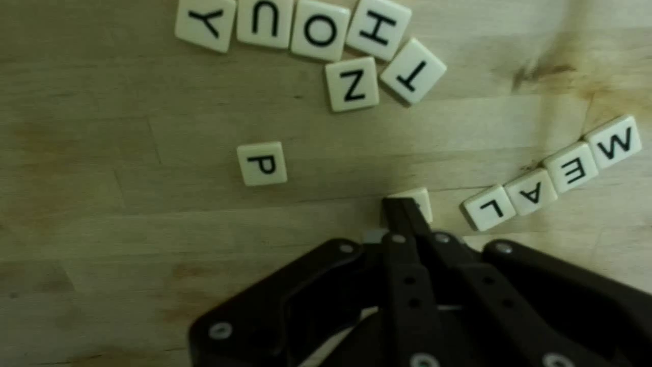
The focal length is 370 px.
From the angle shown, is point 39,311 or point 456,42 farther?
point 39,311

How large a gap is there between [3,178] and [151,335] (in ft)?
0.360

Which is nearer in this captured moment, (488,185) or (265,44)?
(265,44)

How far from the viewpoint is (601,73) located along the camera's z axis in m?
0.148

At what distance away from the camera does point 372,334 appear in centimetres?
8.7

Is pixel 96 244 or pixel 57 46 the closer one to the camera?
pixel 57 46

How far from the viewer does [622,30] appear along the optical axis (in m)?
0.140

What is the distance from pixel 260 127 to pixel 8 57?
3.74 inches

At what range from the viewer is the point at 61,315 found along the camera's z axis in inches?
8.04

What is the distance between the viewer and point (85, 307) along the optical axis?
0.202 m

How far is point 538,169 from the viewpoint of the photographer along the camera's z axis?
16.6 cm

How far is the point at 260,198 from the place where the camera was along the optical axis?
0.562ft

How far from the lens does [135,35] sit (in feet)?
0.447

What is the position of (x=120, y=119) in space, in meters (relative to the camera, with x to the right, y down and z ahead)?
(-0.084, -0.027, 0.151)

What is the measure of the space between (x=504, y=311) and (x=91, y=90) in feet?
0.523

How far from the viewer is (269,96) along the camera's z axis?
0.487 feet

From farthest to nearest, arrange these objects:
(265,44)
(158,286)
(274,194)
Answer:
(158,286), (274,194), (265,44)

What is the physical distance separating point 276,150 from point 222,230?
0.172 feet

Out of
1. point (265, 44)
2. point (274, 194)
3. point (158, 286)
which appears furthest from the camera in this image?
point (158, 286)

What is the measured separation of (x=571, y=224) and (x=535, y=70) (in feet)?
0.273

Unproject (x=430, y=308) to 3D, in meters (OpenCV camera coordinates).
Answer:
(0.023, 0.029, 0.086)

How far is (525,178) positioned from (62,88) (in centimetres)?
19.6

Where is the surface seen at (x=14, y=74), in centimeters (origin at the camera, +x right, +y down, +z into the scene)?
(-11.9, -4.2, 14.2)
